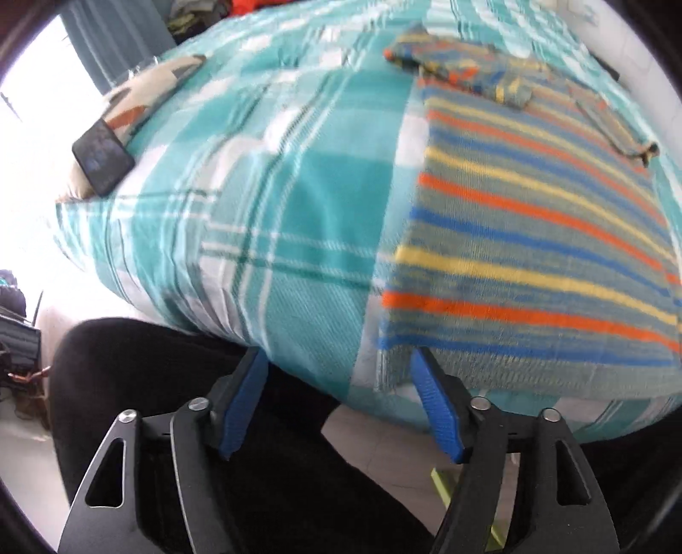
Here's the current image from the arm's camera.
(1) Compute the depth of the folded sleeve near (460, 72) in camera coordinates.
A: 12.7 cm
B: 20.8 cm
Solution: B: 20.8 cm
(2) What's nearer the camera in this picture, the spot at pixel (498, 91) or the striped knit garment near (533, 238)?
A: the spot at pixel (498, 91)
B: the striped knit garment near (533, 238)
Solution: B: the striped knit garment near (533, 238)
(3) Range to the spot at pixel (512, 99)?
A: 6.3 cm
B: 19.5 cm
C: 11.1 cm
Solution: B: 19.5 cm
